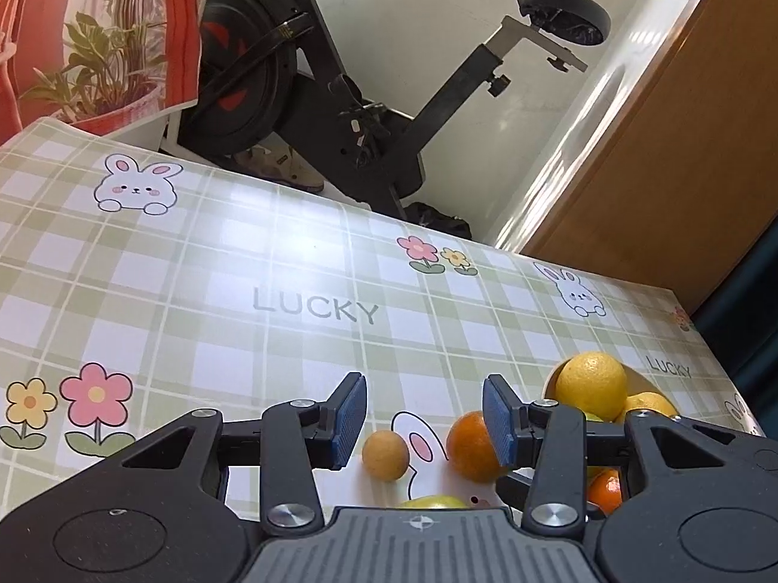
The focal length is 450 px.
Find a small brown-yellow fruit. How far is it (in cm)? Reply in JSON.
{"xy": [386, 450], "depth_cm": 21.7}
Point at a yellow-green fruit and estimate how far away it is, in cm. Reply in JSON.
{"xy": [592, 380], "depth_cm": 29.3}
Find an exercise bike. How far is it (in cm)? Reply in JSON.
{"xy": [263, 15], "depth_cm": 86.6}
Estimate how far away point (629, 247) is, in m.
0.661
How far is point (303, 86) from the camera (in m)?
0.988
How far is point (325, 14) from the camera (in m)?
1.118
